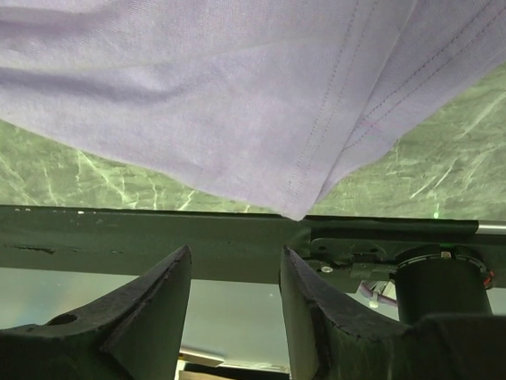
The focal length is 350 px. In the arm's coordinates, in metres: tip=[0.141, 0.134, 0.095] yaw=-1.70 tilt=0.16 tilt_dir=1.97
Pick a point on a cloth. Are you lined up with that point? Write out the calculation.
Cloth: at (256, 102)
Where the gripper would land: (257, 129)
Offset right in the picture ≈ -0.002 m
Offset up in the picture ≈ 0.016 m
Picture right, in the arm's axes = (cos(yaw), sin(yaw)) = (cos(-1.70), sin(-1.70)) = (-0.129, -0.992)
Picture up, in the arm's axes = (-sin(yaw), cos(yaw)) = (0.992, -0.129)
Move = offset right * picture right + offset up * picture up = -0.002 * (-0.129, -0.992) + 0.016 * (0.992, -0.129) = (0.016, 0.000) m
Goal = tip + move = (0.141, 0.134) + (0.016, 0.000) = (0.157, 0.134) m
Distance to move = sqrt(0.016^2 + 0.000^2) = 0.016 m
Lined up (within 0.02 m)? 0.016 < 0.02, so yes
